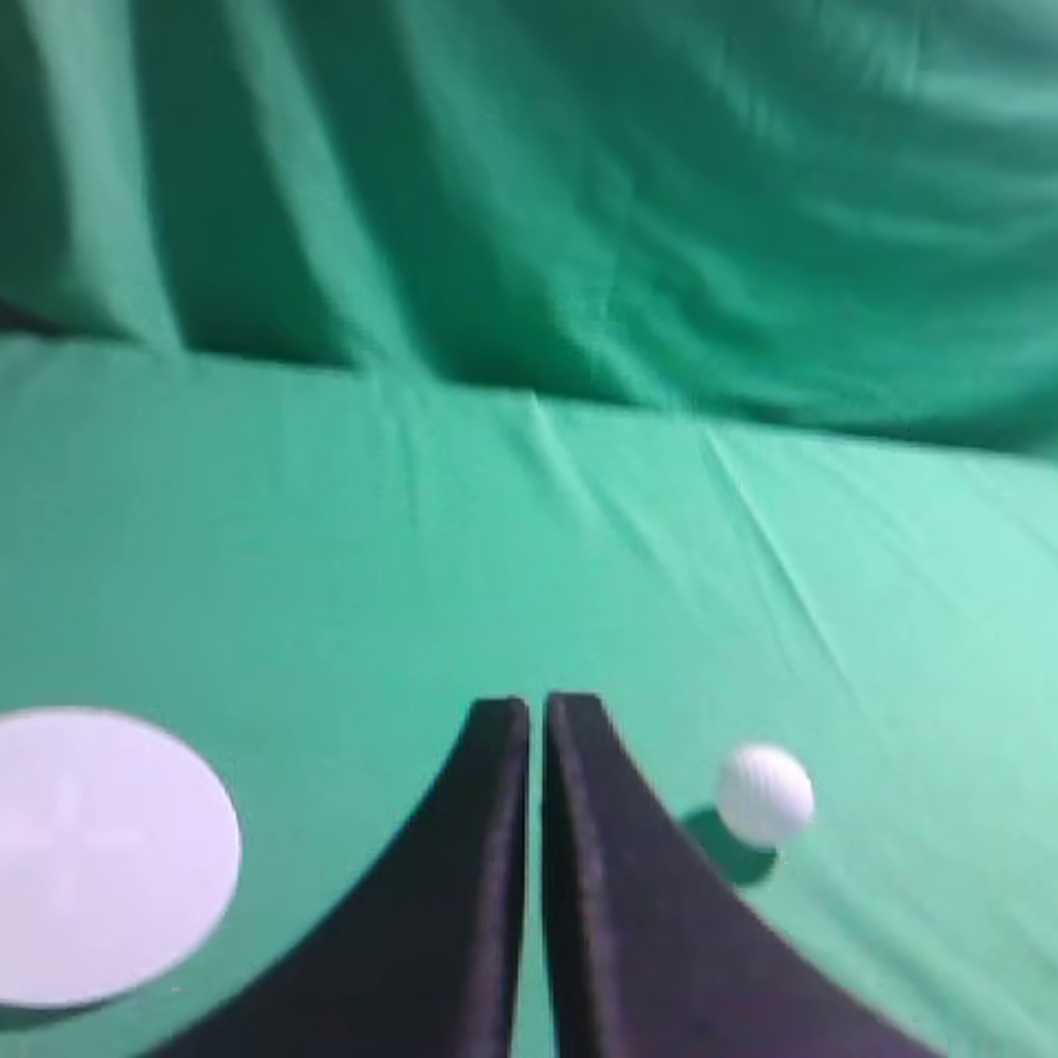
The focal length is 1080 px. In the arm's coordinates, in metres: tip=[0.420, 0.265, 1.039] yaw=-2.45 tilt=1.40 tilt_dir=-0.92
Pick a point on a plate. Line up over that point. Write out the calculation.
Plate: pixel (54, 854)
Going straight down, the gripper lands: below the image
Gap right in the image: about -0.111 m
Gap up in the image: about 0.167 m
Image right, in the arm's axes = (cos(yaw), sin(yaw)) = (cos(-2.45), sin(-2.45)) = (-0.770, -0.638)
Image up, in the arm's axes = (-sin(yaw), cos(yaw)) = (0.638, -0.770)
Move = gap right * image right + gap up * image up = -0.111 * (-0.770, -0.638) + 0.167 * (0.638, -0.770) = (0.192, -0.058) m
New position = tip + move = (0.420, 0.265) + (0.192, -0.058) = (0.612, 0.207) m
Length of the move = sqrt(0.192^2 + (-0.058)^2) = 0.201 m
Lined up already (within 0.02 m)? 0.201 >= 0.02, so no
